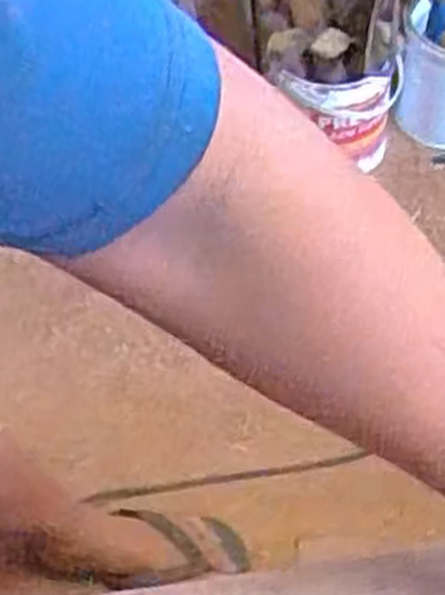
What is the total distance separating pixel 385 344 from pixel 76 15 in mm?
144

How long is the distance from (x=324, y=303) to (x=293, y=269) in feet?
0.05

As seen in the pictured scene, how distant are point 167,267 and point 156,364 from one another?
1.03m

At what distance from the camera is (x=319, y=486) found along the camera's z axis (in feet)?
4.12

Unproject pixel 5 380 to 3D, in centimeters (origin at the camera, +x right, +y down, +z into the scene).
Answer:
(-28.8, 11.1, 136.1)

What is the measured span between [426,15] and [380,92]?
172 millimetres

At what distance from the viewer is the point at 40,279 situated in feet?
4.45

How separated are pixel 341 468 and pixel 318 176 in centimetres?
99.0

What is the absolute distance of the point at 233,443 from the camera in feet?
4.29

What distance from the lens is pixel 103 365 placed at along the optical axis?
135.2 centimetres

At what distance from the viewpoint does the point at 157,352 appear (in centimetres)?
133.3

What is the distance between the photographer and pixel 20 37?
24.5cm

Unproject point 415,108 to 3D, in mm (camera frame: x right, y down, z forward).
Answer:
(293, -287, 1498)

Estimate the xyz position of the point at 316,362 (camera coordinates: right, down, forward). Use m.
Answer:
(0.031, 0.022, 0.331)

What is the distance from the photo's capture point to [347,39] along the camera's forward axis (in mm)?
1352

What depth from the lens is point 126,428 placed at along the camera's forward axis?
134.1cm

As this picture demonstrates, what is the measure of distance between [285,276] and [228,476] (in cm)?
100.5

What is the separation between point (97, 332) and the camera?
1349 millimetres
